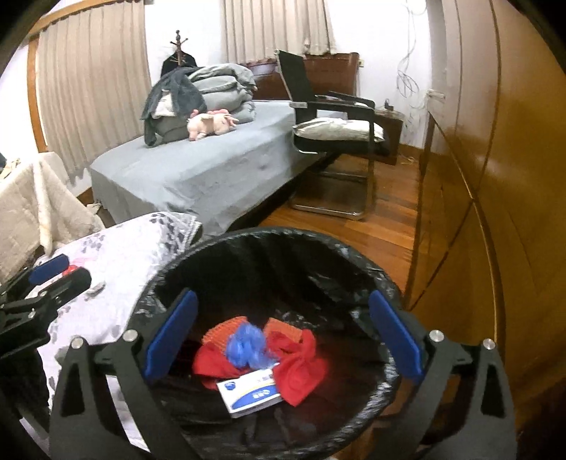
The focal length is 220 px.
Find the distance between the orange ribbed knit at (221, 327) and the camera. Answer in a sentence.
The orange ribbed knit at (221, 327) sits 330 millimeters from the camera.
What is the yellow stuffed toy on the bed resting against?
The toy is pink, and it's against grey bedding.
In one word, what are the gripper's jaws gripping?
Nothing
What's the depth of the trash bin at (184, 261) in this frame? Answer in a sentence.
The trash bin at (184, 261) is at a depth of 310 millimeters.
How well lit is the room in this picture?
Brightly and fairly evenly lit
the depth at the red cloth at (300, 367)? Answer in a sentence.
The scene depth at the red cloth at (300, 367) is 266 millimeters.
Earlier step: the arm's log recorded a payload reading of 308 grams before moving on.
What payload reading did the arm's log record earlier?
308 grams
